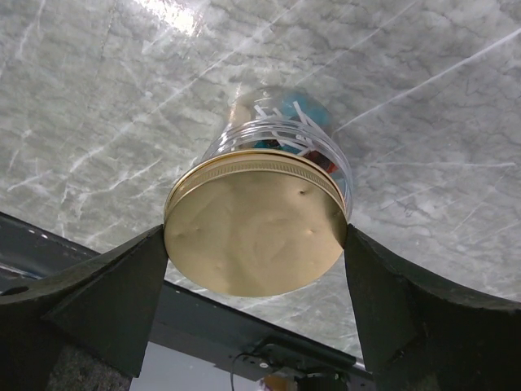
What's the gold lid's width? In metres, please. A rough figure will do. 0.08
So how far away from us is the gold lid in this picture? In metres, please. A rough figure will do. 0.13
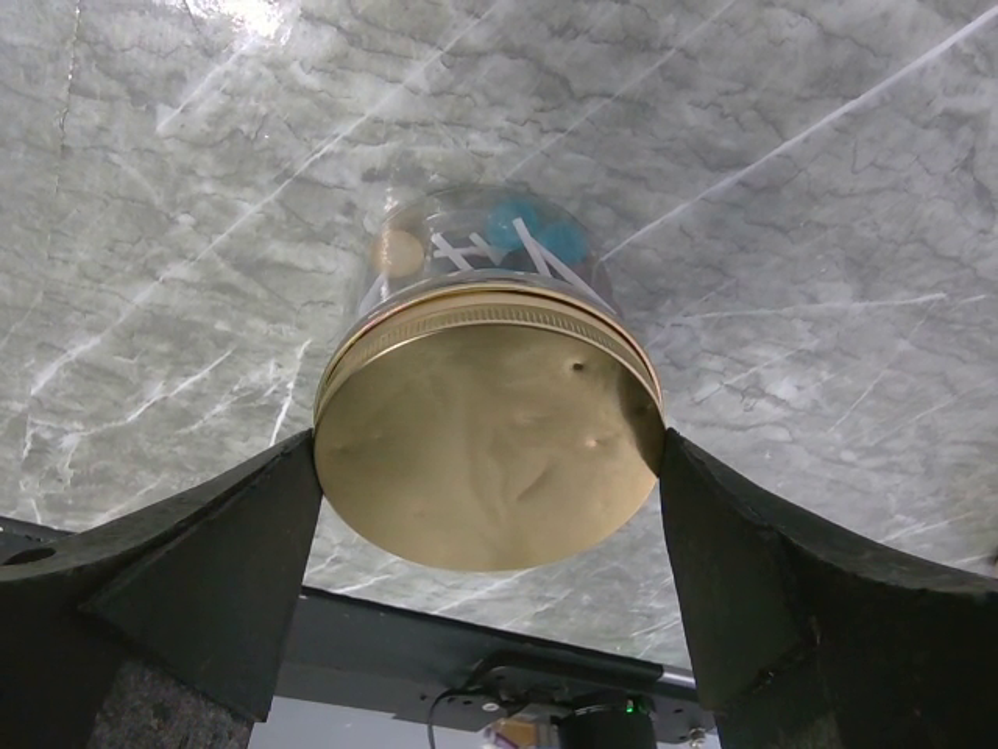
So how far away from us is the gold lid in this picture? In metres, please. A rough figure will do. 0.14
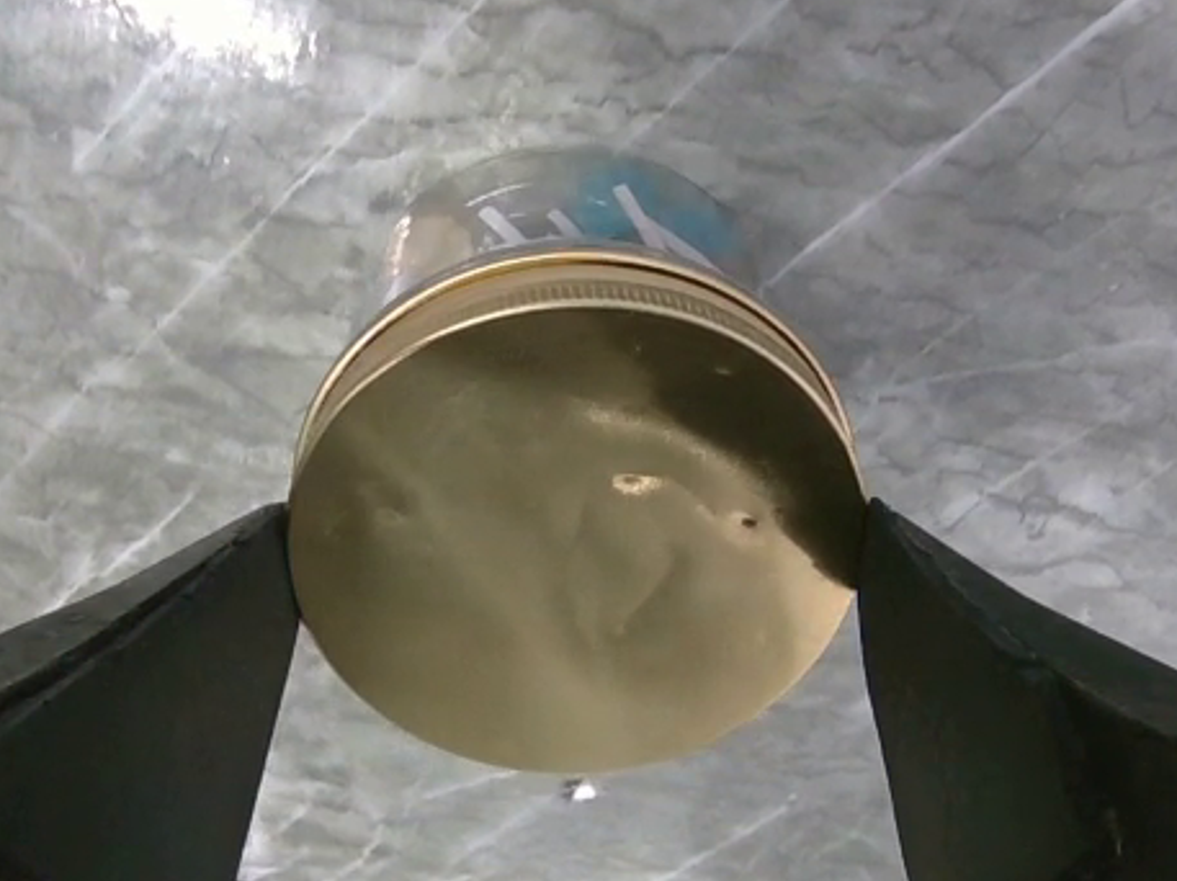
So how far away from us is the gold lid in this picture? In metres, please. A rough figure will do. 0.14
